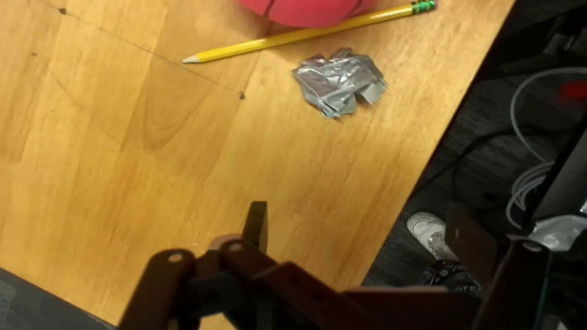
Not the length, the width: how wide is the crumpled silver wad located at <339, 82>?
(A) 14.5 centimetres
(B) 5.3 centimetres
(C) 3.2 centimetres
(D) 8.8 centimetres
B
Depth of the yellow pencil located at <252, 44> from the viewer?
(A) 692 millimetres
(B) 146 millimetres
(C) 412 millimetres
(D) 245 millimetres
D
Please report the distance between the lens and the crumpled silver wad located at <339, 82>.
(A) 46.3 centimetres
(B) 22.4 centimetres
B
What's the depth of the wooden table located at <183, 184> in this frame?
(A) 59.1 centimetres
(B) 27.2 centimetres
B
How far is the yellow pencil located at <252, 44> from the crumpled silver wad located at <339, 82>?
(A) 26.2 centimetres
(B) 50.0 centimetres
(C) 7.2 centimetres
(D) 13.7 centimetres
C
